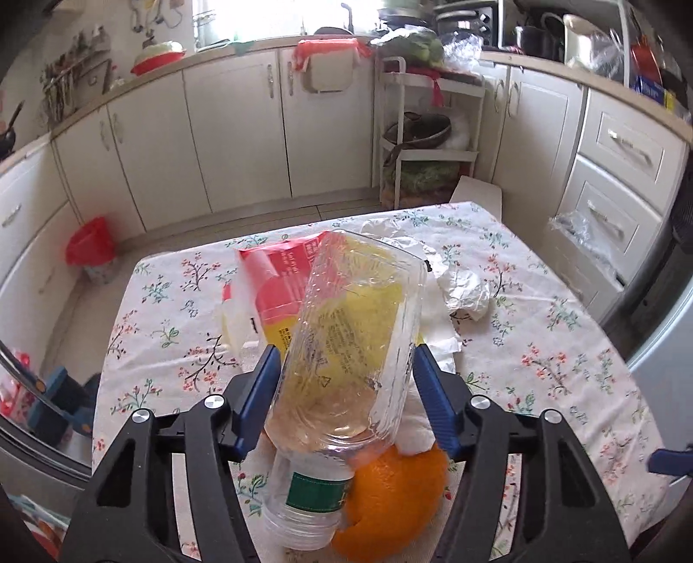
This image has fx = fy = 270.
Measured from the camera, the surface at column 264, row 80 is seventy-five centimetres away.
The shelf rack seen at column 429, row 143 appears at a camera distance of eighty-three centimetres.
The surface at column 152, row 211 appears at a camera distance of ninety-six centimetres.
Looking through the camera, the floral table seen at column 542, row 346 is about nineteen centimetres away.
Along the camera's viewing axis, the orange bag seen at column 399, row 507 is ten centimetres out.
